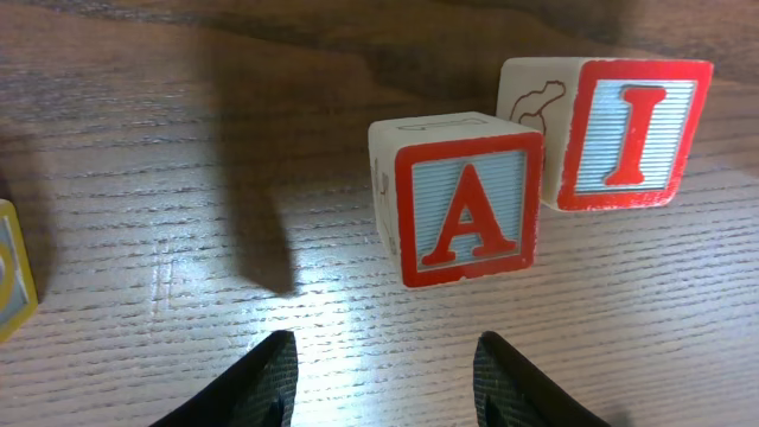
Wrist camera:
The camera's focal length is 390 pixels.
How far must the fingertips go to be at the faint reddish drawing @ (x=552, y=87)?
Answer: 2.8in
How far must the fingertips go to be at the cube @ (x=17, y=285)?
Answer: 3.3in
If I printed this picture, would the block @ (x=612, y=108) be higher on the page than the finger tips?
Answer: yes
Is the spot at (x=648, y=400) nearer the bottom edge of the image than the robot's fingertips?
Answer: yes
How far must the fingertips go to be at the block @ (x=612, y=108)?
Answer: 2.9in
